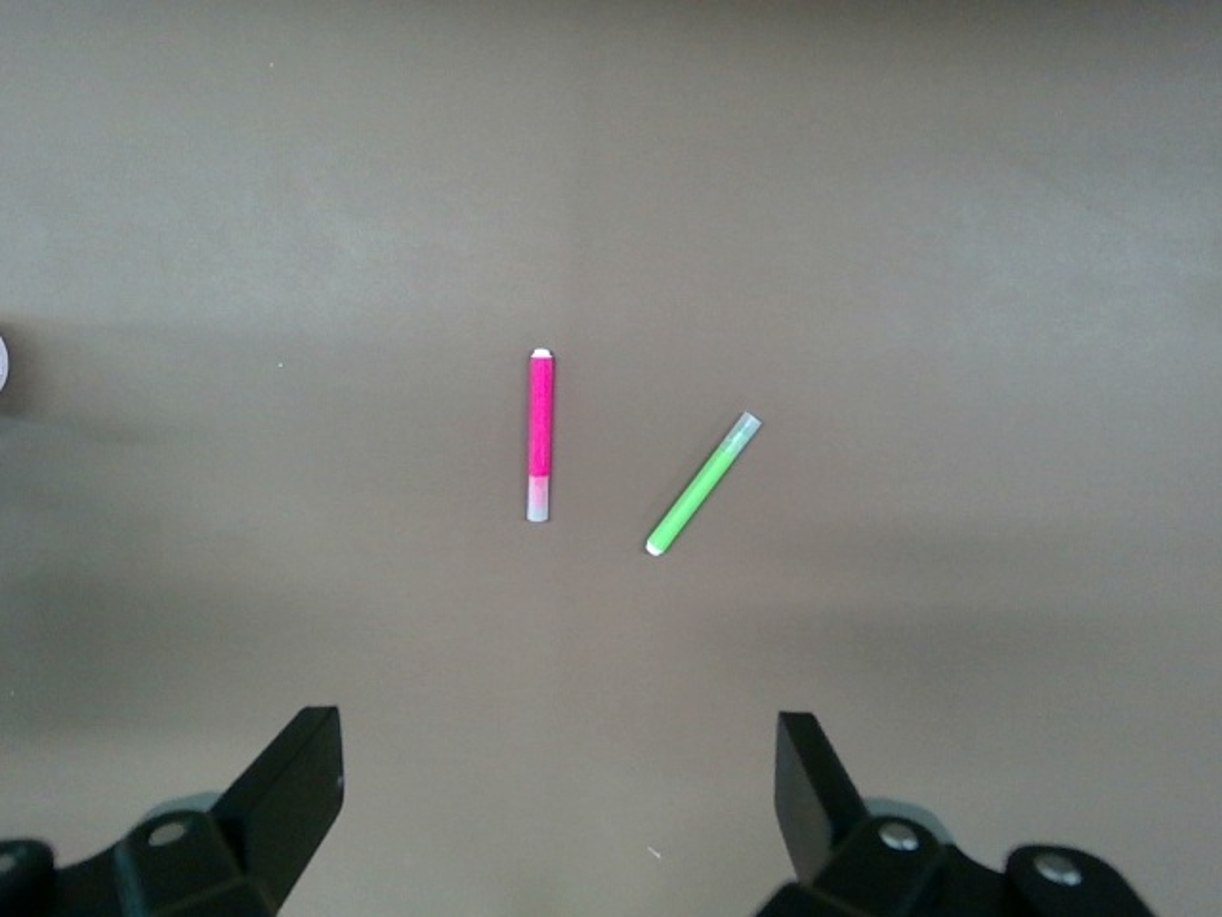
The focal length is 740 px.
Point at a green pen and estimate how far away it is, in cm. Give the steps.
Position in the image: (722, 457)
Edge pixels: (650, 553), (754, 416)
Size in pixels = √((754 − 650)² + (553 − 416)²) = 172 px
Actual size ≈ 13.4 cm
Distance = focal length × actual size ÷ size in pixels = 740 × 13.4 ÷ 172 = 57.7 cm
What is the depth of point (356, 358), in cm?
57.5
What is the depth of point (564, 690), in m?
0.614
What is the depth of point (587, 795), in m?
0.628
